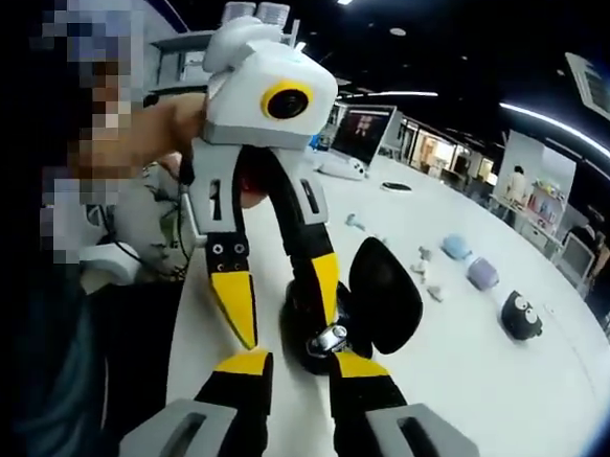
Query: For this image, determine the depth of the spot at <293, 359>.
Result: Roughly 13.4 cm
Query: From where this photo was taken, how far away is the spot at <229, 106>?
Result: Roughly 10.0 cm
Query: Camera-to-spot at <123, 204> range?
Result: Roughly 65.3 cm
Query: Checking: how far is the spot at <405, 265> from my camera right now?
Result: Roughly 26.2 cm
Query: distance camera the spot at <289, 104>
Result: Roughly 10.9 cm
Query: How much more distant than the spot at <371, 356> is the spot at <402, 186>?
Result: Roughly 48.9 cm
Query: Measure the straight-line distance from the spot at <402, 186> to the spot at <229, 106>.
Result: Roughly 63.0 cm
